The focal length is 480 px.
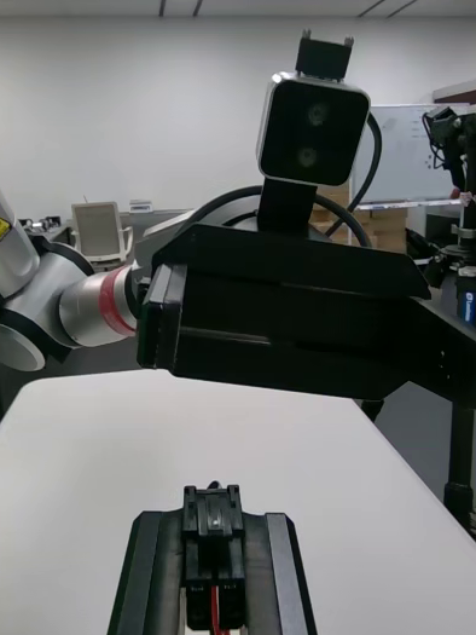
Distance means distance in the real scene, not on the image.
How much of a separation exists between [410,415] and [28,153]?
4.022m

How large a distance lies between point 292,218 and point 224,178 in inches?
186.95

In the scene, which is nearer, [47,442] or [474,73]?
[47,442]

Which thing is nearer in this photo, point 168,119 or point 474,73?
point 168,119

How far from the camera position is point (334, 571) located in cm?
58.6

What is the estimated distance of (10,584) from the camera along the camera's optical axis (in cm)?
57.2

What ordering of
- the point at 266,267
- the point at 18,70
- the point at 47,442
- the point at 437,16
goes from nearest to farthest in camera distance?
the point at 266,267 < the point at 47,442 < the point at 18,70 < the point at 437,16

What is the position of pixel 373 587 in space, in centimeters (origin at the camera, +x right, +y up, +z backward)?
(15.6, -31.1, -56.3)

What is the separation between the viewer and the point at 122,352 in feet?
10.899

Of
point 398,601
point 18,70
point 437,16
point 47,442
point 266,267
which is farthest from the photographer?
point 437,16

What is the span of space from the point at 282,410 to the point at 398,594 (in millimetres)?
443

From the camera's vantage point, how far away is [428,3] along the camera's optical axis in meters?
4.654

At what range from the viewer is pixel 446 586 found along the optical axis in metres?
0.565

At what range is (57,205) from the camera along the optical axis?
4516mm

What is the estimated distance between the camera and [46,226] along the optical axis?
14.049ft

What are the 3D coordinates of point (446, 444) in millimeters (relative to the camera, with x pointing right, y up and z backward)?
(936, -570, -2189)

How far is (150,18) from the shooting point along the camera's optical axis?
437.3 centimetres

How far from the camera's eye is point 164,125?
456.9cm

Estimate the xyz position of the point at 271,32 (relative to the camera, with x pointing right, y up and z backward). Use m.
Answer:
(0.334, 2.852, -4.611)

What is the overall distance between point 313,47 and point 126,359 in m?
3.096

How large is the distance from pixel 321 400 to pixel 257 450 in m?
0.225

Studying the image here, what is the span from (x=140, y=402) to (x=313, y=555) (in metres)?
0.523

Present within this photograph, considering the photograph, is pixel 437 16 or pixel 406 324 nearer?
pixel 406 324
